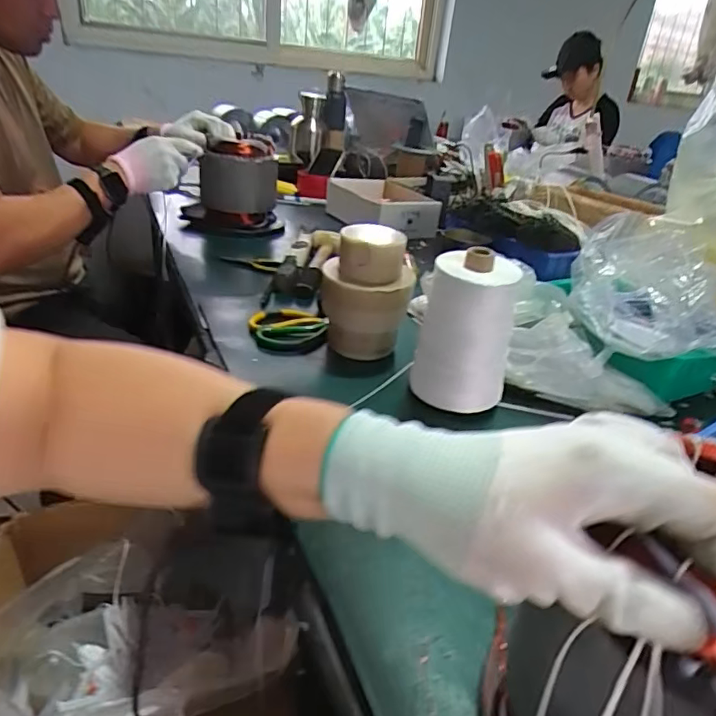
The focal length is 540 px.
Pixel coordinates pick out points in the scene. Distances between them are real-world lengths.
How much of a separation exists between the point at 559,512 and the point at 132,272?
1.275 metres

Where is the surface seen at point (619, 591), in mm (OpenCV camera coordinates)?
(93, 83, 192)

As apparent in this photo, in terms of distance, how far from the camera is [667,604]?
18.9 centimetres

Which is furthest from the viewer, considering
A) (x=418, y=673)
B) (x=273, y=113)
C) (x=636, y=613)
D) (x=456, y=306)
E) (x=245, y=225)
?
(x=273, y=113)

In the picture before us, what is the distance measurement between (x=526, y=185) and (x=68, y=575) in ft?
3.983

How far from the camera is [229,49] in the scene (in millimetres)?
2496

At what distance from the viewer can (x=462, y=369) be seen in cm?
60.0

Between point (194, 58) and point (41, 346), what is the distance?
2617 mm

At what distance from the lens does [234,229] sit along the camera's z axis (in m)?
1.118

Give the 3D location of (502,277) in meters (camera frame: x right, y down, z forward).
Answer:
(0.146, -0.081, 0.545)

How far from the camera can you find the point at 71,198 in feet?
2.810

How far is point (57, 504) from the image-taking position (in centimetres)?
84.0

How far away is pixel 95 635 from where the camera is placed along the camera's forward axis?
0.804 metres

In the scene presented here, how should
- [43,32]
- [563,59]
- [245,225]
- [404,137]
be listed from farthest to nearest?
[563,59] > [404,137] > [245,225] > [43,32]

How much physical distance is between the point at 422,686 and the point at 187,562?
639 millimetres

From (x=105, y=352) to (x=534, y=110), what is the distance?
8.718ft

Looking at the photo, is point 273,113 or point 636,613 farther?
point 273,113

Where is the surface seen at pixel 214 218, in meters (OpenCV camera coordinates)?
(-0.308, -0.299, 1.158)

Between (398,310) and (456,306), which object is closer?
(456,306)

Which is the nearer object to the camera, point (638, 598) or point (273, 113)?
point (638, 598)

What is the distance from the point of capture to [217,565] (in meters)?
0.874

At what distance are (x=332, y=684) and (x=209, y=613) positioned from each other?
61.6cm

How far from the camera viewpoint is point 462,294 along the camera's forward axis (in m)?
0.554
